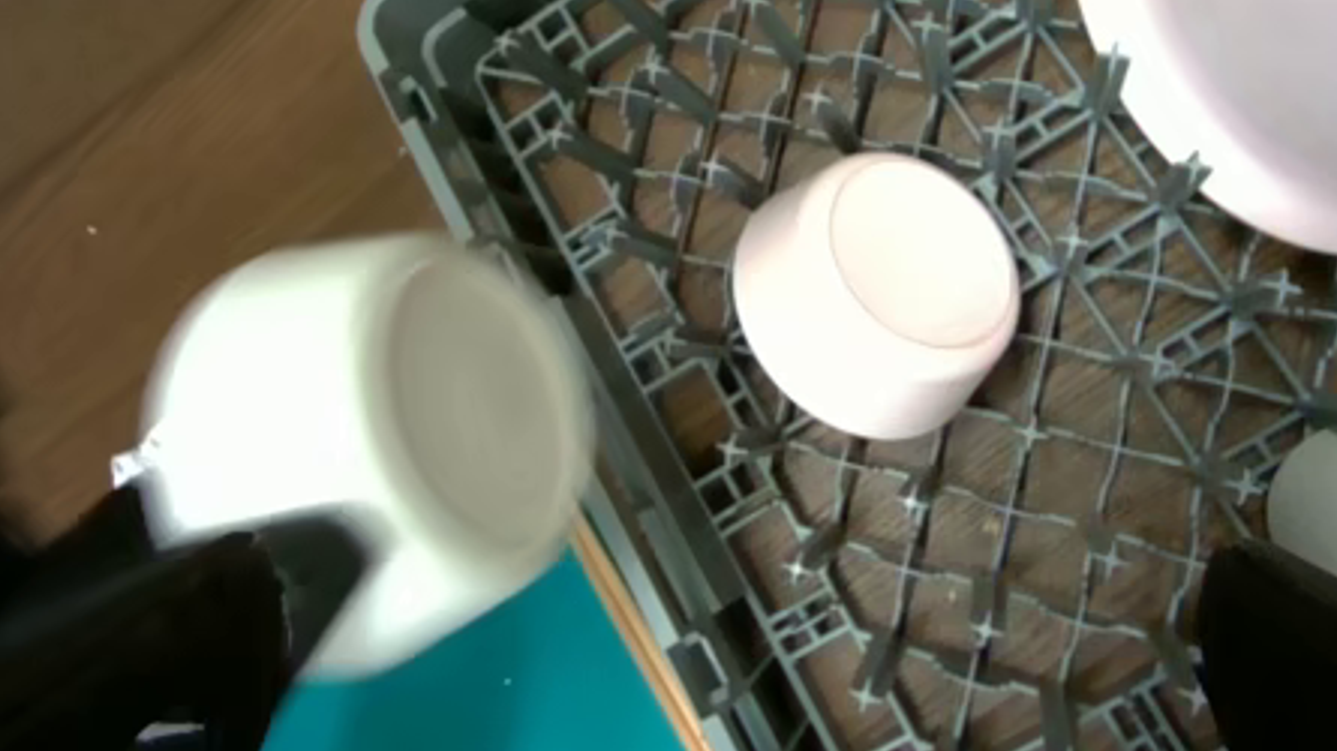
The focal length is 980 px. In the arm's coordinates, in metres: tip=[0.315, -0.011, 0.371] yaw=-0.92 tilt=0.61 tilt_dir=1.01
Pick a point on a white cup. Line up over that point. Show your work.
White cup: at (875, 277)
Spot straight below the gripper: (930, 424)
Offset right in the image: about -0.018 m
Offset up in the image: about 0.056 m
Image right, in the arm's axes = (cos(yaw), sin(yaw)) = (cos(-0.92), sin(-0.92)) = (0.606, -0.796)
Image up, in the arm's axes = (-sin(yaw), cos(yaw)) = (0.796, 0.606)
Move = offset right * image right + offset up * image up = -0.018 * (0.606, -0.796) + 0.056 * (0.796, 0.606) = (0.034, 0.048) m
Target = tip + move = (0.315, -0.011) + (0.034, 0.048) = (0.349, 0.037) m
Distance to move = sqrt(0.034^2 + 0.048^2) = 0.059 m
Already lined up (within 0.02 m)? 0.059 >= 0.02, so no
